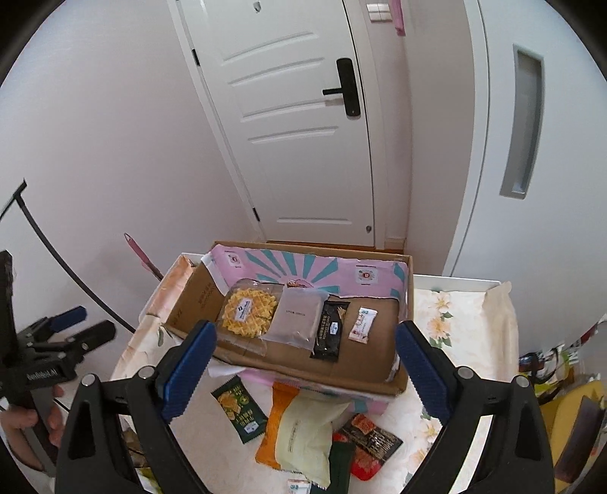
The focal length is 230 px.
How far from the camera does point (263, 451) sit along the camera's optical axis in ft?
0.698

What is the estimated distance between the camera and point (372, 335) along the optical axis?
1.021 ft

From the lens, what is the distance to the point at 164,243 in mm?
921

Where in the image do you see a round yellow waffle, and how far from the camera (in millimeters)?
(249, 310), 356 millimeters

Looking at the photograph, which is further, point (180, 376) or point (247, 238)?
point (247, 238)

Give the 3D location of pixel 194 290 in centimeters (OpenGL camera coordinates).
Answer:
(-17.3, -4.9, -33.7)

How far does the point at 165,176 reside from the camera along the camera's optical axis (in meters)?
0.870

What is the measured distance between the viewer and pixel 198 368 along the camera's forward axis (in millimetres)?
82

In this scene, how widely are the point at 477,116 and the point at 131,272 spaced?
1.096 m

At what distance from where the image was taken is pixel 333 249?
30.7 cm

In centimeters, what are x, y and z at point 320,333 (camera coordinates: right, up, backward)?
(2.4, -10.7, -32.9)

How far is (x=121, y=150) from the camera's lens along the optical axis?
24.70 inches

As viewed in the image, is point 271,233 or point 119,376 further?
point 271,233

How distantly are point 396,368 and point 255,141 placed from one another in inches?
46.83

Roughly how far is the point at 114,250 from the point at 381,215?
129.1cm

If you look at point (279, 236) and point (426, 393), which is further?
point (279, 236)

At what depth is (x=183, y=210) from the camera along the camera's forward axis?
100.1 centimetres

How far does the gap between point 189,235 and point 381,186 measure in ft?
3.237

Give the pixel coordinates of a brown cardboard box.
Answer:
(304,365)
